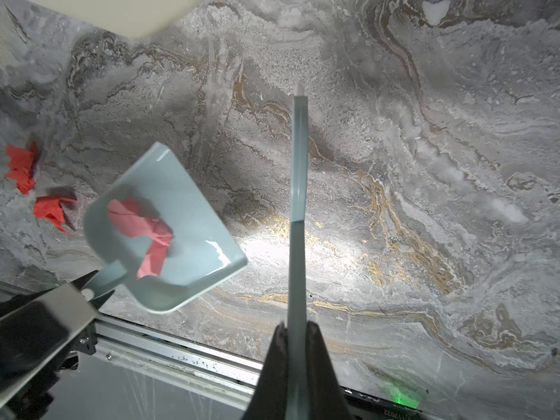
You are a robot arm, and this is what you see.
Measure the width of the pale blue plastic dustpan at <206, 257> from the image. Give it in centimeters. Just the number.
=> 14.7
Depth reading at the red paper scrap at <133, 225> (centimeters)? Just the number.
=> 22.4
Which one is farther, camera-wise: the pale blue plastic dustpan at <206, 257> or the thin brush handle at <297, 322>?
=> pale blue plastic dustpan
